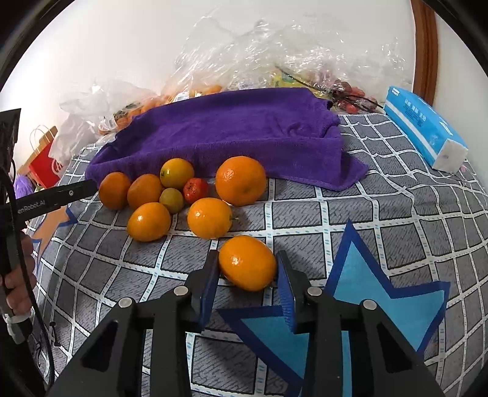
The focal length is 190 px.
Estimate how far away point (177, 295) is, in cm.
6.9
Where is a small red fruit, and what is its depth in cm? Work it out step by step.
Location: (195, 189)
Edge pixels: (183, 195), (207, 183)
Apparent size = √((207 - 183)² + (195 - 183)²) = 27 px
True size ≈ 2.4 cm
Distance = focal length · true size / apparent size = 190 · 2.4 / 27 = 16.9 cm
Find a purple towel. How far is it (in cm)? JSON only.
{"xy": [287, 129], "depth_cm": 22.7}
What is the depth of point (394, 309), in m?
0.081
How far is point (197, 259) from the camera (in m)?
0.133
